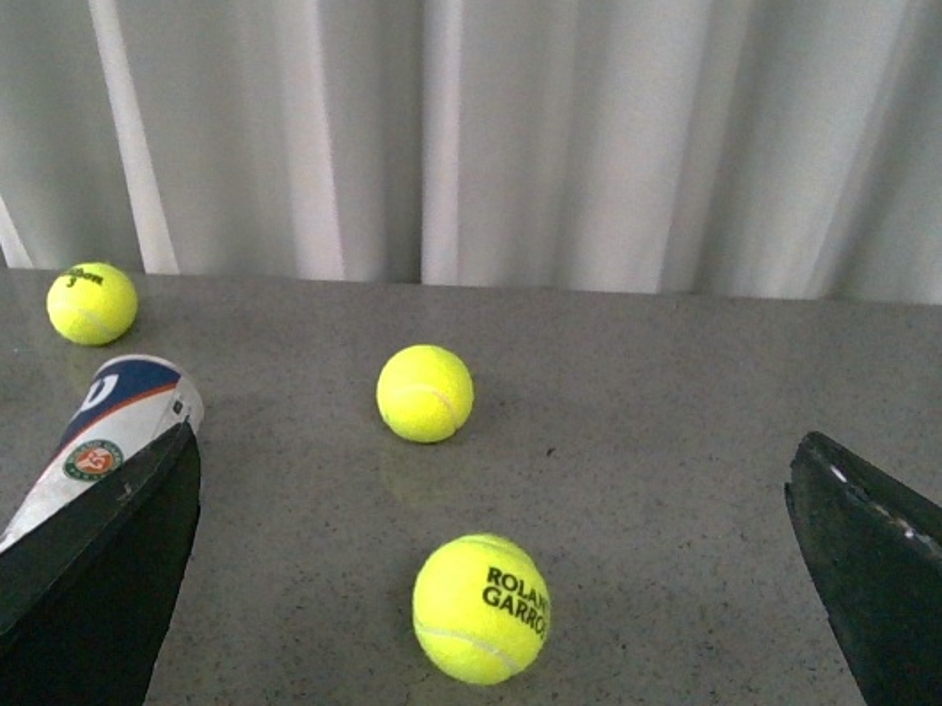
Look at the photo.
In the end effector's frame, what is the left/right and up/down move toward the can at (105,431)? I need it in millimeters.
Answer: left: 193 mm and down: 205 mm
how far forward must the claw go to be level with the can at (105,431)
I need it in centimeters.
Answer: 23.4 cm
